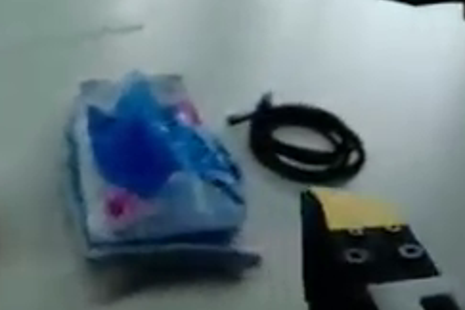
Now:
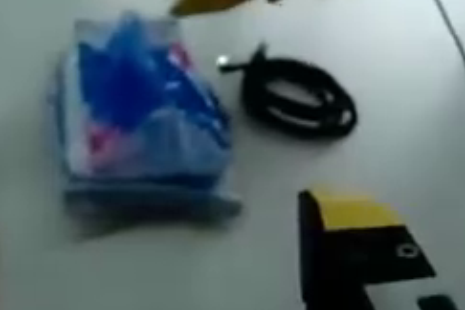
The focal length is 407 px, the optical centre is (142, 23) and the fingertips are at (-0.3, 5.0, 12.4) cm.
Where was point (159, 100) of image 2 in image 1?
[172, 160]
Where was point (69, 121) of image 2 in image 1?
[85, 186]
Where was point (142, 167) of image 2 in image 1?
[160, 229]
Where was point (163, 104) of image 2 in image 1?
[176, 164]
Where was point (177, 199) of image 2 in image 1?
[193, 256]
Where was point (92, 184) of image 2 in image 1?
[112, 249]
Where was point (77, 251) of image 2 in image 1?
out of view
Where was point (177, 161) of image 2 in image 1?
[193, 221]
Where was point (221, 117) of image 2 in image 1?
[232, 170]
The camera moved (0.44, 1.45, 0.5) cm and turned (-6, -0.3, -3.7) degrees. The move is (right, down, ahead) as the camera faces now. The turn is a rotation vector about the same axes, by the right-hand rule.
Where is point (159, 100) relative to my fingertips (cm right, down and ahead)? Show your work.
Match in image 1: (172, 160)
Lens distortion: too large to triangulate
Estimated depth ≈ 22.3 cm
Right of the camera = (x − centre x) × depth ÷ focal length = (159 − 142) × 22.3 ÷ 407 = 0.9 cm
Down from the camera = (y − centre y) × depth ÷ focal length = (100 − 23) × 22.3 ÷ 407 = 4.2 cm
From the fingertips = (right, down, depth) − fingertips = (0.9, 4.2, 22.3) − (-0.3, 5.0, 12.4) = (1.2, -0.8, 9.9) cm
Would closing now pinch that exact spot? no
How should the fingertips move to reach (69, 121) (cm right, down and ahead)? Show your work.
Match in image 1: (85, 186)
Lens distortion: too large to triangulate
Estimated depth ≈ 25.2 cm
Right of the camera ≈ -4.7 cm
Down from the camera ≈ 6.3 cm
From the fingertips = (right, down, depth) − fingertips = (-4.7, 6.3, 25.2) − (-0.3, 5.0, 12.4) = (-4.4, 1.3, 12.8) cm
Would closing now pinch that exact spot? no
